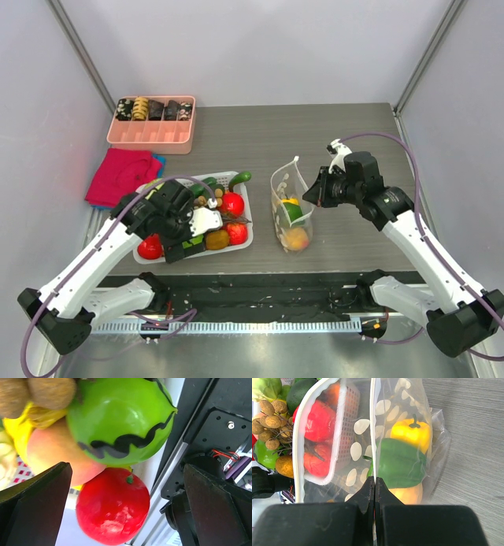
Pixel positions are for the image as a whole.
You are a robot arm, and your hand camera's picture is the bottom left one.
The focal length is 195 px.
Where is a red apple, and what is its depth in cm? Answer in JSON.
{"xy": [113, 505], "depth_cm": 17.8}
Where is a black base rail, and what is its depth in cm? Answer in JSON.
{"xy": [220, 396], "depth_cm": 26.5}
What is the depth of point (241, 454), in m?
0.312
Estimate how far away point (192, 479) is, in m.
0.129
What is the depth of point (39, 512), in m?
0.096
